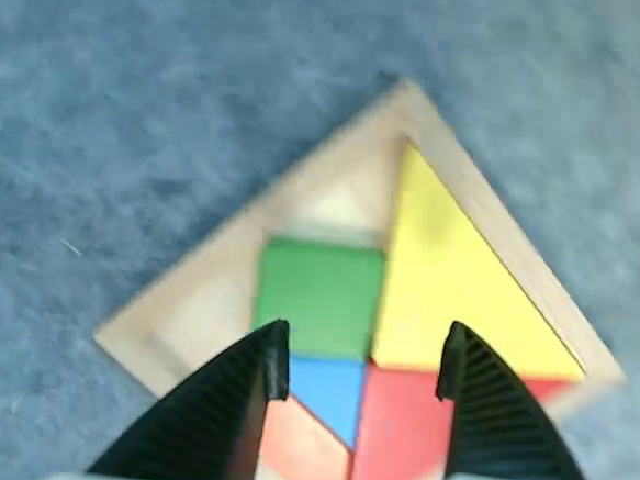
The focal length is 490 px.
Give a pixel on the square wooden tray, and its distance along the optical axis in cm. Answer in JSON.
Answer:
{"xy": [172, 315], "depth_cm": 15.7}

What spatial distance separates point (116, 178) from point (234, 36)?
52mm

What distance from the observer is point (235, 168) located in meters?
0.143

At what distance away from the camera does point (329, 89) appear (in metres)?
0.136

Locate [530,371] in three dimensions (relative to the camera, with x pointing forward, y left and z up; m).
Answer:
(0.155, -0.066, -0.042)

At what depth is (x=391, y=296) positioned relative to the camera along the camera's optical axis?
14.6cm

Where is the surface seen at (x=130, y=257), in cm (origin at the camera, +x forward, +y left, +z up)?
(15.2, 5.8, -0.5)

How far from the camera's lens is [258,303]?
147mm

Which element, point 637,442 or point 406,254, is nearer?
point 406,254

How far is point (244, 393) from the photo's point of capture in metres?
0.098

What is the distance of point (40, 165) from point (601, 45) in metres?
0.159

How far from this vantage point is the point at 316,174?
136mm

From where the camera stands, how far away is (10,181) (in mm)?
144

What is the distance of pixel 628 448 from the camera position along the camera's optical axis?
6.95 inches

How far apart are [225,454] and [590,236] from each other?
125 millimetres

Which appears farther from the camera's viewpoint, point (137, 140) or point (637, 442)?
point (637, 442)

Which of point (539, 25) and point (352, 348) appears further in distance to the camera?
point (352, 348)

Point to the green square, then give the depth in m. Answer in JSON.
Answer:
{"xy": [321, 288], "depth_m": 0.145}
